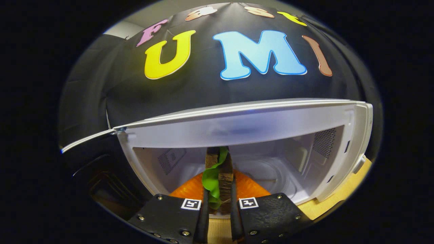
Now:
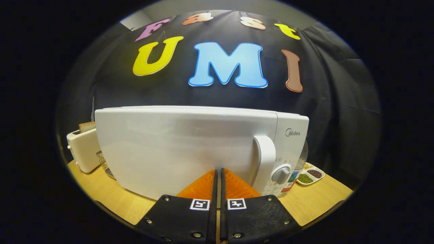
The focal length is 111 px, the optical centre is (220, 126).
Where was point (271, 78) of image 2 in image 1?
[306, 64]
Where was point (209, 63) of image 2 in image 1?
[239, 52]
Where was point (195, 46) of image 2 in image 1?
[214, 37]
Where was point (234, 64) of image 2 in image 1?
[267, 51]
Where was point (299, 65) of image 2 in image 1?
[320, 49]
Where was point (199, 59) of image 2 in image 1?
[225, 49]
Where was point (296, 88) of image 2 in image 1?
[327, 72]
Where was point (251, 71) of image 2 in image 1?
[286, 57]
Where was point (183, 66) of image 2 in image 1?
[208, 60]
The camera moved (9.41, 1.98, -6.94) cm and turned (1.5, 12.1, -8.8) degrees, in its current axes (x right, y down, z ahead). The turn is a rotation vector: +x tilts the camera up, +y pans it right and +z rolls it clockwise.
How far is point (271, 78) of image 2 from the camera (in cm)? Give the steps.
Match in image 1: (306, 64)
Lens distortion: too large to triangulate
Depth by eye ≈ 42.4 cm
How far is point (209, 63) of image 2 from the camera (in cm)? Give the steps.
Match in image 1: (239, 52)
Lens distortion: too large to triangulate
Depth by eye ≈ 41.4 cm
